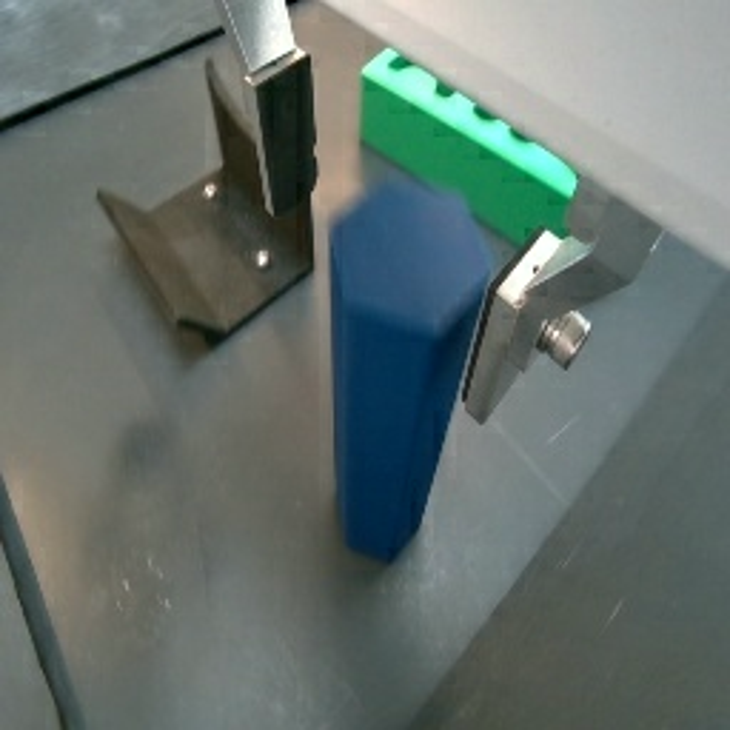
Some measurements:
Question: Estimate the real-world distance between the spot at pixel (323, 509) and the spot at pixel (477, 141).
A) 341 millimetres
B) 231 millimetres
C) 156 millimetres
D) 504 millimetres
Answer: B

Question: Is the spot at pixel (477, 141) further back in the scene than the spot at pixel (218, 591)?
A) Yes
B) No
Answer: A

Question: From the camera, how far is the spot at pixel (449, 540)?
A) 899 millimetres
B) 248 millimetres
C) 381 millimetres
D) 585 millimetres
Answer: B

